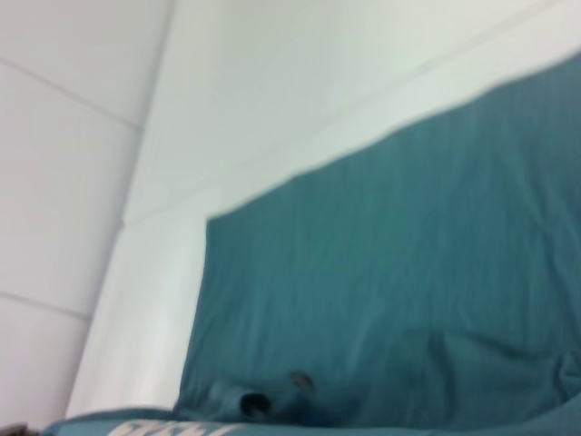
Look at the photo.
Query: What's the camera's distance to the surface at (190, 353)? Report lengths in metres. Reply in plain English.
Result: From the viewpoint of this photo, the surface at (190, 353) is 0.667 metres away.
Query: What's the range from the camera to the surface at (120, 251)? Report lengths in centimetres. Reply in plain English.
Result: The surface at (120, 251) is at a depth of 100.3 centimetres.
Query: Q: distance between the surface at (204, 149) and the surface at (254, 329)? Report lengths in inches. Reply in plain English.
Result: The surface at (204, 149) and the surface at (254, 329) are 14.8 inches apart.
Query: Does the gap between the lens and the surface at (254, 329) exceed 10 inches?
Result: Yes
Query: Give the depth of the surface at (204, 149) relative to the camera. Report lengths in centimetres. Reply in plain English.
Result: The distance between the lens and the surface at (204, 149) is 86.6 centimetres.
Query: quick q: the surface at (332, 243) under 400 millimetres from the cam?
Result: No
